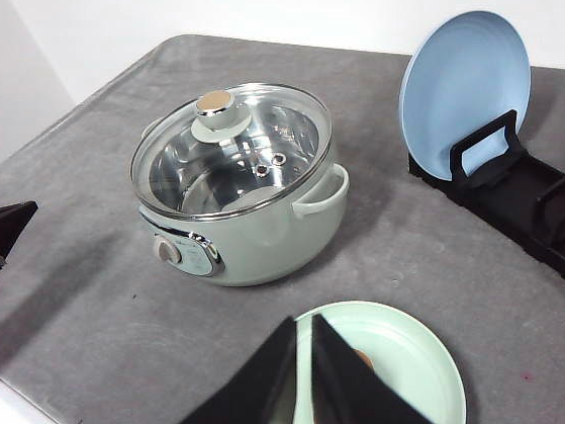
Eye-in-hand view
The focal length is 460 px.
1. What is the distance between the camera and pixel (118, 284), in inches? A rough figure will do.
The distance from the camera to pixel (118, 284) is 24 inches.
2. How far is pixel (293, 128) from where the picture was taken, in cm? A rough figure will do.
In camera coordinates, pixel (293, 128) has a depth of 58 centimetres.
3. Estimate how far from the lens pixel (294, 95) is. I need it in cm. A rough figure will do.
In this image, the depth of pixel (294, 95) is roughly 57 centimetres.
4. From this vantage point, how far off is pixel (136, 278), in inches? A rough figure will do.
The camera is separated from pixel (136, 278) by 24 inches.
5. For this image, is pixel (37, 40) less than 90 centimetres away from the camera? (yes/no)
No.
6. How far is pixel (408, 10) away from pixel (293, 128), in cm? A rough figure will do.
In the real scene, pixel (408, 10) and pixel (293, 128) are separated by 39 centimetres, point to point.
